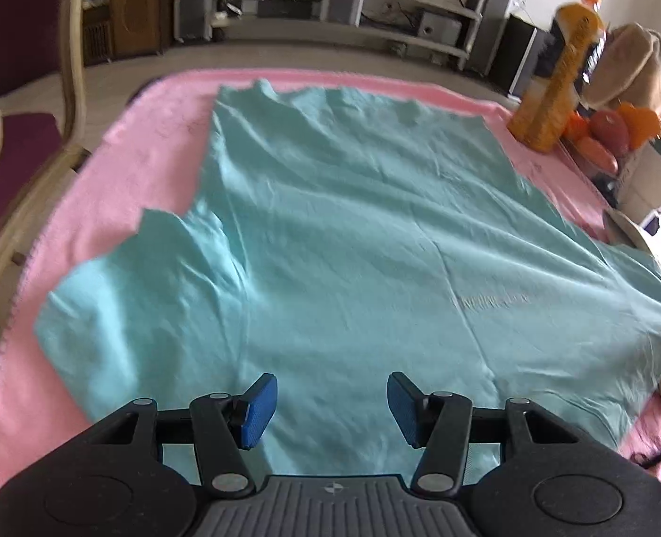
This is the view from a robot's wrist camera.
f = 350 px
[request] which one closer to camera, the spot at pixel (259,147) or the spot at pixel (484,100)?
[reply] The spot at pixel (259,147)
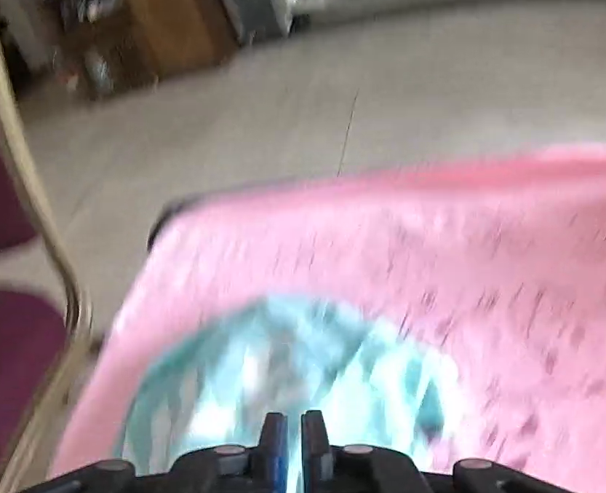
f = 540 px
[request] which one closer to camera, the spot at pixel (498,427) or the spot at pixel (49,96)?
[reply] The spot at pixel (498,427)
